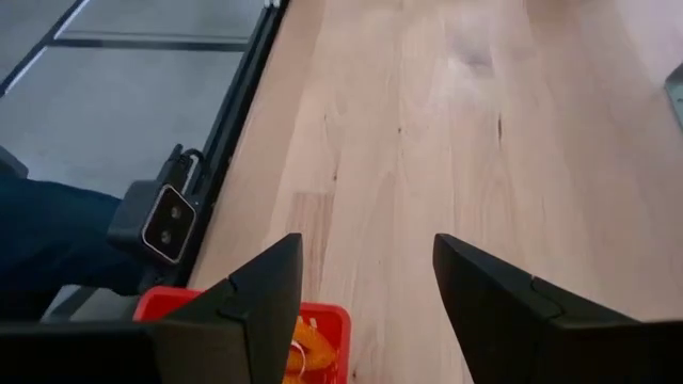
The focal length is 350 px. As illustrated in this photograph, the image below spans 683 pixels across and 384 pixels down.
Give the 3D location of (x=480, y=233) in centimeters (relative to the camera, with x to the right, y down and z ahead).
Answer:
(10.3, 3.1, 25.2)

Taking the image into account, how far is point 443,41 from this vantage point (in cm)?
37.0

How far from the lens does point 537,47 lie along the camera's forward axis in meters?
0.36

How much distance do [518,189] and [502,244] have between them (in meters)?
0.05

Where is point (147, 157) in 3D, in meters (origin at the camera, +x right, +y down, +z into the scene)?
(-0.767, -0.132, 1.379)

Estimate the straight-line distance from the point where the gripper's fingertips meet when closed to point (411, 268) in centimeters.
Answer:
14.1

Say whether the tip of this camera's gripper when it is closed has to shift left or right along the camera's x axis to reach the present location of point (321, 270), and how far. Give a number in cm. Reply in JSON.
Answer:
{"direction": "left", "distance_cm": 2.3}

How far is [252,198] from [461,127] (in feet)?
0.62

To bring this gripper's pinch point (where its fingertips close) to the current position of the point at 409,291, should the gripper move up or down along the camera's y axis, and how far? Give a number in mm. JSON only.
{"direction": "down", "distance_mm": 49}

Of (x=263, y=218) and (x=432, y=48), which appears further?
(x=432, y=48)

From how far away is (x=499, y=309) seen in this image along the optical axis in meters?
0.07

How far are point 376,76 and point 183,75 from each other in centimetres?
156.6

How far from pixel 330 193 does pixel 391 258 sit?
2.79 inches

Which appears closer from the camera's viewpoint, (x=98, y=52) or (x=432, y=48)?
(x=432, y=48)

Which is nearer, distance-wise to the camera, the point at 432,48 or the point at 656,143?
the point at 656,143

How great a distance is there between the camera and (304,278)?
0.790ft

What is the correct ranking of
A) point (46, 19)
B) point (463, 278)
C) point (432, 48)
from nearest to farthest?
point (463, 278)
point (432, 48)
point (46, 19)

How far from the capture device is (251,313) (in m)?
0.06

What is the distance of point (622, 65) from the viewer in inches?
13.23

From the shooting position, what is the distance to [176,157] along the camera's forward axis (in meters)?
0.26

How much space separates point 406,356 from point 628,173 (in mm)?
229

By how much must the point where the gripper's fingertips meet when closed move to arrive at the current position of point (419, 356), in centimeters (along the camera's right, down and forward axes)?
(3.8, 8.3, 10.1)

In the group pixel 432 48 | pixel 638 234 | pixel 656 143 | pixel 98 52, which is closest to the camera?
pixel 638 234

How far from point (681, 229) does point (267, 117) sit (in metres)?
0.34

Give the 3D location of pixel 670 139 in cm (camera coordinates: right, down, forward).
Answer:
(27.6, -4.3, 28.7)

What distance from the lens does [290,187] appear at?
0.28 metres

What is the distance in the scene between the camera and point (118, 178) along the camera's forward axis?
52.53 inches
